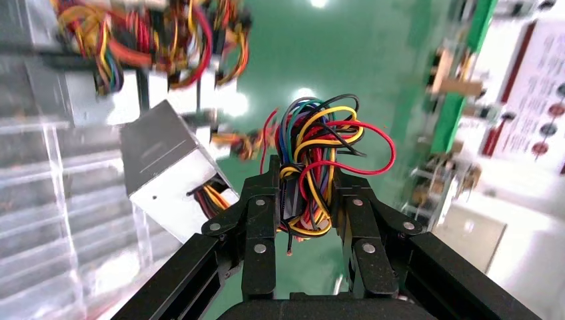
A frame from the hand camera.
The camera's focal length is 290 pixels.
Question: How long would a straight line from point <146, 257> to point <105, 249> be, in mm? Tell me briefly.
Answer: distance from point <146, 257> to point <105, 249> is roughly 93 mm

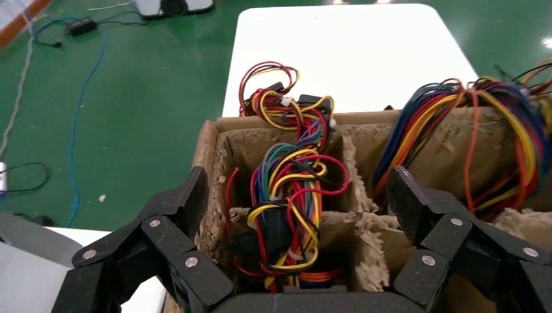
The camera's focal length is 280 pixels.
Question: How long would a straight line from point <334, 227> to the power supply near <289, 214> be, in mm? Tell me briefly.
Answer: distance from point <334, 227> to the power supply near <289, 214> is roughly 43 mm

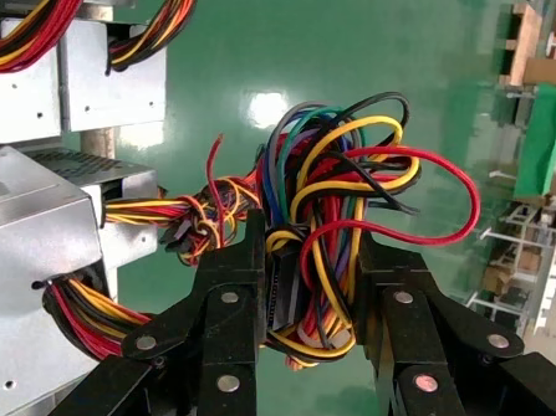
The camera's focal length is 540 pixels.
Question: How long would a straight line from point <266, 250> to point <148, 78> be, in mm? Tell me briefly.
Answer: distance from point <266, 250> to point <148, 78> is roughly 247 mm

